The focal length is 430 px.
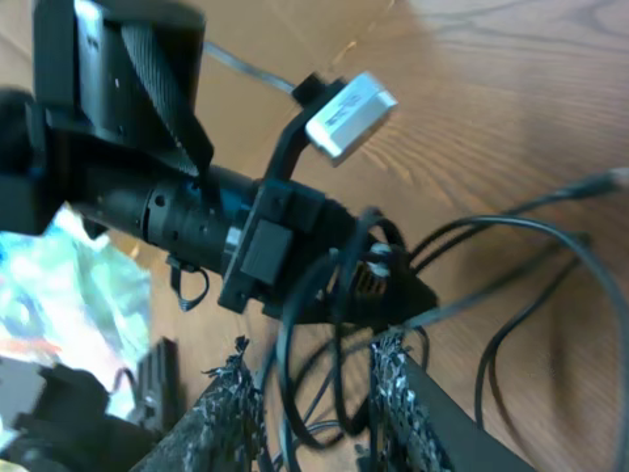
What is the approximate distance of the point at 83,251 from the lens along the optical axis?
913mm

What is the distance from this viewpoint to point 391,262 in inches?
8.61

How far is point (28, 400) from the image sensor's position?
360 millimetres

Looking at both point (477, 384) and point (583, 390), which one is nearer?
point (583, 390)

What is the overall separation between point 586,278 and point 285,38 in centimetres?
73.9

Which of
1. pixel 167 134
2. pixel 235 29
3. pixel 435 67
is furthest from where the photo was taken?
pixel 235 29

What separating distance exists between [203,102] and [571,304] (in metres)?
0.748

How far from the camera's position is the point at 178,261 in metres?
0.222

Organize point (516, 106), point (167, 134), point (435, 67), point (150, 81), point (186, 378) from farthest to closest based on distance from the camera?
point (435, 67), point (186, 378), point (516, 106), point (167, 134), point (150, 81)

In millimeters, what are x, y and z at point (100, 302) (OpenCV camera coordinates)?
(-498, 154, 967)

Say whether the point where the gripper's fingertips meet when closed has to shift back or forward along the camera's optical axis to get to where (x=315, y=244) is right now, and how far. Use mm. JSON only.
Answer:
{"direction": "forward", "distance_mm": 108}

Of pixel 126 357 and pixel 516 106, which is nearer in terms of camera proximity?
pixel 516 106

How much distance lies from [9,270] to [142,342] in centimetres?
33.2

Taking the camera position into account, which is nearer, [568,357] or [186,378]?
[568,357]

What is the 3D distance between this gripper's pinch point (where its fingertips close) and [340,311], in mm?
120

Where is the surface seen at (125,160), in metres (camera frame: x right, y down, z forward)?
(-0.099, -0.040, 0.219)

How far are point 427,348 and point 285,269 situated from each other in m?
0.181

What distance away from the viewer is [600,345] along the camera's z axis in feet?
0.833

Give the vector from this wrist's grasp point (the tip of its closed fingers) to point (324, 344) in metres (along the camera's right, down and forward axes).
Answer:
(0.012, 0.069, 0.314)

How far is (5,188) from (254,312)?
368mm

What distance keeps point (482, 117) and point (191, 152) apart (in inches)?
14.09

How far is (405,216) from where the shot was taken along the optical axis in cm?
44.4

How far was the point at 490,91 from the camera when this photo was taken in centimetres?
47.7

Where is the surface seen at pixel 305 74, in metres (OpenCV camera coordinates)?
(-0.019, -0.336, 0.881)

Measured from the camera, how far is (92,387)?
412mm

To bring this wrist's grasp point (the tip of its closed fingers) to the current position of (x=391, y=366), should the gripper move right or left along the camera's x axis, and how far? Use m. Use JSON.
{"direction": "right", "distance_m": 0.018}

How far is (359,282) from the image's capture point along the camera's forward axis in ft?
0.708
